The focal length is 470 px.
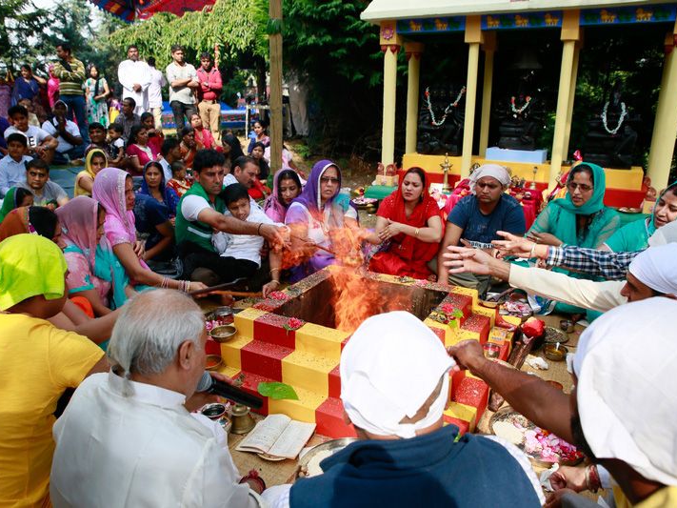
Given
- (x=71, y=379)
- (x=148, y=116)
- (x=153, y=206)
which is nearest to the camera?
(x=71, y=379)

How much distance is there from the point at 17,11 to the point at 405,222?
19497mm

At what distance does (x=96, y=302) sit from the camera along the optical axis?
11.9 feet

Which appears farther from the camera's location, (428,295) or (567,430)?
(428,295)

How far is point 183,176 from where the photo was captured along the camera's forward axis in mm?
8292

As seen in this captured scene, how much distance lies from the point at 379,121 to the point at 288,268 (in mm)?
10900

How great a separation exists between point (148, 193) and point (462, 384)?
5.41 metres

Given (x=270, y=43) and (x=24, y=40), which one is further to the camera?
(x=24, y=40)

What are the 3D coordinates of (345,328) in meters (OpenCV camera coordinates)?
(0.06, 0.68, 4.30)

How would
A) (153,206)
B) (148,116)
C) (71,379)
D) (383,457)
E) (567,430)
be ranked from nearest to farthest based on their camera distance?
(383,457)
(567,430)
(71,379)
(153,206)
(148,116)

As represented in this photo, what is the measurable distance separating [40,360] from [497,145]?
10801 millimetres

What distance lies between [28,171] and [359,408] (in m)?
6.50

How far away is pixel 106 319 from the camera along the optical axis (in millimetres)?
3113

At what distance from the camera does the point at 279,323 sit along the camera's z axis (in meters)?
3.54

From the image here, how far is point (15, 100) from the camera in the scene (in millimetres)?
11618

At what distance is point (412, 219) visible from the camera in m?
5.24

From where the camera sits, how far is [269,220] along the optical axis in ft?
17.9

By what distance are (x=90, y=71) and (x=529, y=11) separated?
11.6 metres

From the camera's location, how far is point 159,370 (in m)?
1.73

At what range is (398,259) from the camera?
5.33m

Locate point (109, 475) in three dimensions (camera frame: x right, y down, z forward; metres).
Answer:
(-0.78, 0.75, 1.61)

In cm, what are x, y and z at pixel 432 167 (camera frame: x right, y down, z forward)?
(217, -200, 1086)

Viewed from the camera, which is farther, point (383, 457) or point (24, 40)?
point (24, 40)
